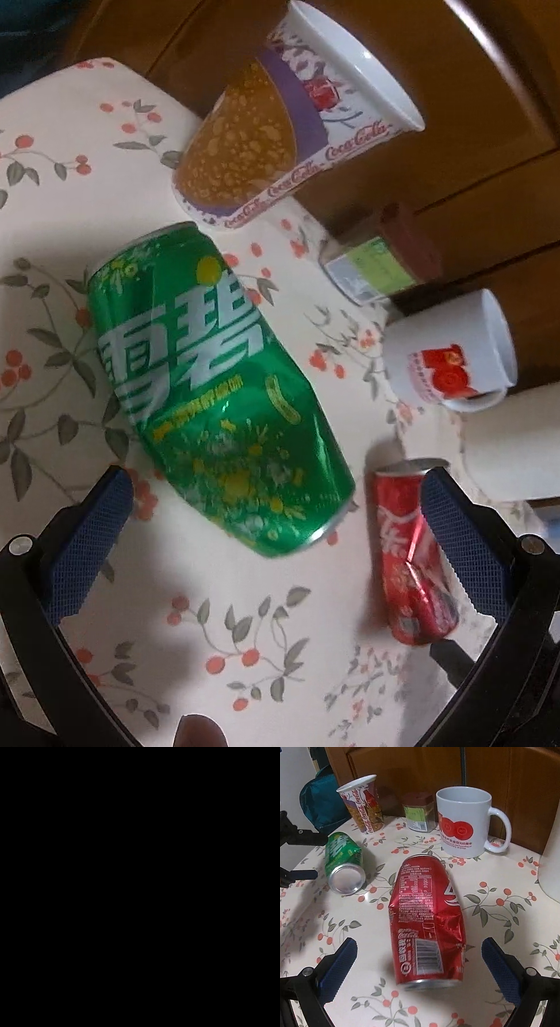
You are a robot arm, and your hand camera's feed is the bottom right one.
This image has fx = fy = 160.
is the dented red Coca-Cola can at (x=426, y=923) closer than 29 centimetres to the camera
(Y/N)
Y
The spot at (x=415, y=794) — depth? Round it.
28 centimetres
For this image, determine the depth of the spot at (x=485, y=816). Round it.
20 centimetres
